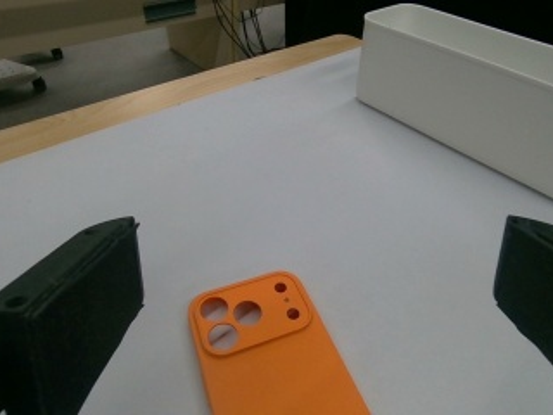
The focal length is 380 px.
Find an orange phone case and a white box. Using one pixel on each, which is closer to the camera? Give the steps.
Orange phone case: pixel (273, 370), depth ≈ 20.4 cm
White box: pixel (524, 102), depth ≈ 31.3 cm
Comparison: 20.4 < 31.3
Closer to the camera: orange phone case
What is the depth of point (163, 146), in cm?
36.5
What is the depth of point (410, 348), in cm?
22.9
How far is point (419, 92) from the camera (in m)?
0.381
